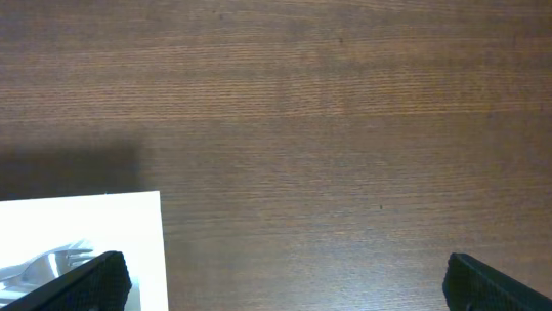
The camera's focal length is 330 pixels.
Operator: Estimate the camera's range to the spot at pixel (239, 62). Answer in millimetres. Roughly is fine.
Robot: 299 mm
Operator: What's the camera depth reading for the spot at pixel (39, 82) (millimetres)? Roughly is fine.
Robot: 285 mm
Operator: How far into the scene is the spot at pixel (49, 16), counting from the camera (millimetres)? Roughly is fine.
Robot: 288 mm
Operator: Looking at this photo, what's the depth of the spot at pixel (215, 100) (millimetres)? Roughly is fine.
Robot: 296 mm
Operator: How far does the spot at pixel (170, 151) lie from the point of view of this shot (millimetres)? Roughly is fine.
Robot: 291 mm
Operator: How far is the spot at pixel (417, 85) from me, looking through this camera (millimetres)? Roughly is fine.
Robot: 311 mm
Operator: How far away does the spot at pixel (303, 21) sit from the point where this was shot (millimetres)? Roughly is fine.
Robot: 305 mm
